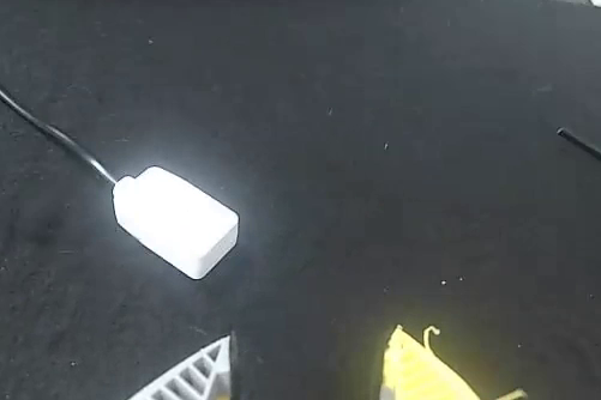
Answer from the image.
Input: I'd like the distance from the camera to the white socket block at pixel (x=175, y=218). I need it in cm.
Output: 22.7 cm
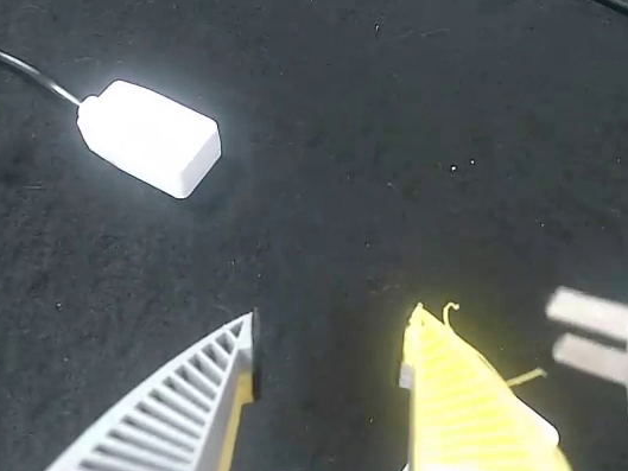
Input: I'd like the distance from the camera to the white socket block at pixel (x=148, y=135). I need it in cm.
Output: 20.4 cm
